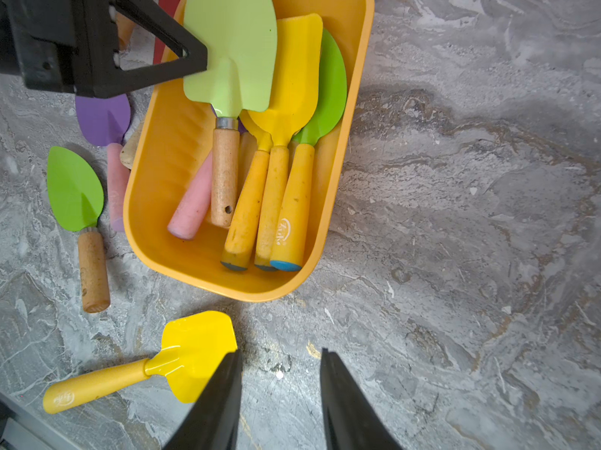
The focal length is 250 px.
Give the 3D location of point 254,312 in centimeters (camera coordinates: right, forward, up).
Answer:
(-4.4, 23.6, -7.7)

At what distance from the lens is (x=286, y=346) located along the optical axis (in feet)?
0.74

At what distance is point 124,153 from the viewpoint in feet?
0.74

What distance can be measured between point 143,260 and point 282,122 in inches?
6.25

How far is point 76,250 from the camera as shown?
0.920ft

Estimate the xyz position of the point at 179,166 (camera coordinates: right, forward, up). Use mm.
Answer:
(-115, 230, 52)

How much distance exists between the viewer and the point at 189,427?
60 millimetres

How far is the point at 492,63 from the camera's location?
0.22m

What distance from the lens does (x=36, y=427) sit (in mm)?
264

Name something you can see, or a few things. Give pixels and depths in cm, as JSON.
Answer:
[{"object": "green shovel", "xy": [73, 186], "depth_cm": 28.3}, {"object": "yellow shovel", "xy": [191, 354], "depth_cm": 23.7}, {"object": "storage box", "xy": [155, 155], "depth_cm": 20.7}, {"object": "light-green shovel", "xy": [234, 50], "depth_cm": 19.4}]

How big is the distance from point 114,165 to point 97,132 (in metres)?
0.07

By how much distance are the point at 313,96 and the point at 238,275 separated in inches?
6.14

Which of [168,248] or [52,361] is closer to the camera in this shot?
[168,248]

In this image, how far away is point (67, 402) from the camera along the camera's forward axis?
0.23 m

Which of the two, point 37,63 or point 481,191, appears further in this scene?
point 481,191

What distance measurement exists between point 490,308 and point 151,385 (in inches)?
12.23

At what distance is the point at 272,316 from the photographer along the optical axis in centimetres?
23.2

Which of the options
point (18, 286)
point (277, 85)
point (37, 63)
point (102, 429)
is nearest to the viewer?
point (37, 63)
